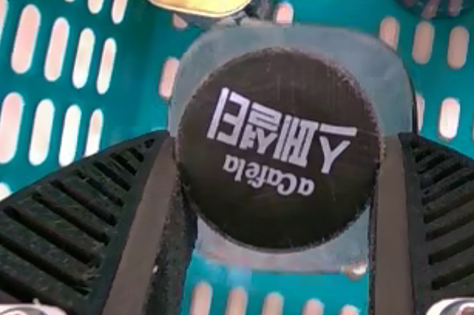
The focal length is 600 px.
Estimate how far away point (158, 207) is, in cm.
10.0
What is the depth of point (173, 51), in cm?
31.8
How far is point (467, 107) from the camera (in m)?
0.308
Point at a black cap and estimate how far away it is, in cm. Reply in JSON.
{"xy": [278, 133], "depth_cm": 11.3}
